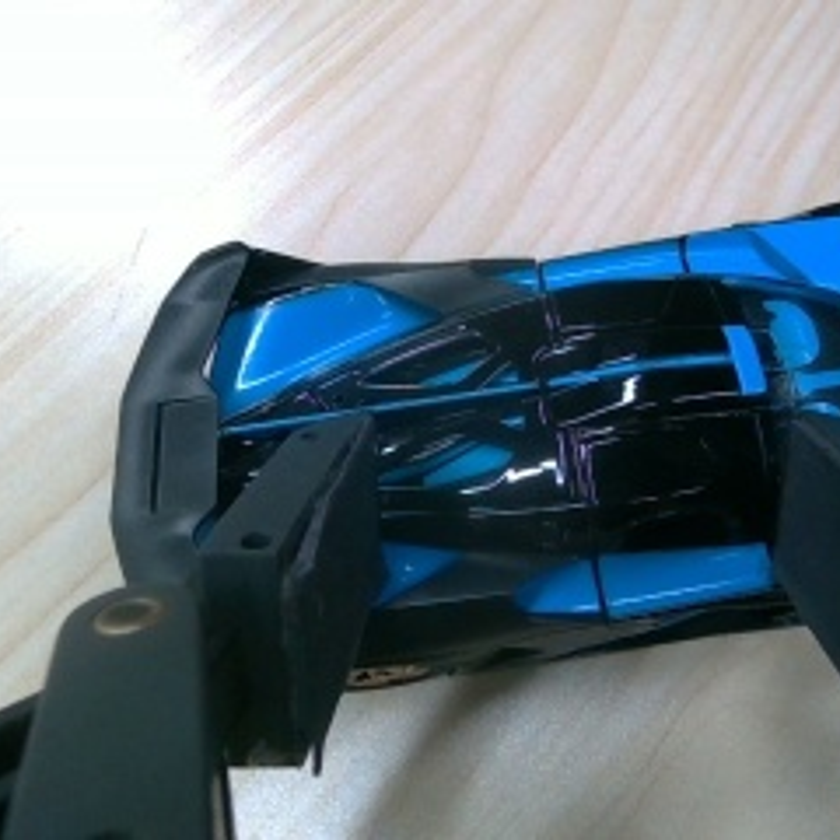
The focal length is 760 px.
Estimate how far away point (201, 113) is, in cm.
18.5
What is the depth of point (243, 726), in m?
0.068
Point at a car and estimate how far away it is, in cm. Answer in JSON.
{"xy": [582, 386], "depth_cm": 11.3}
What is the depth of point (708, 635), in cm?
11.9
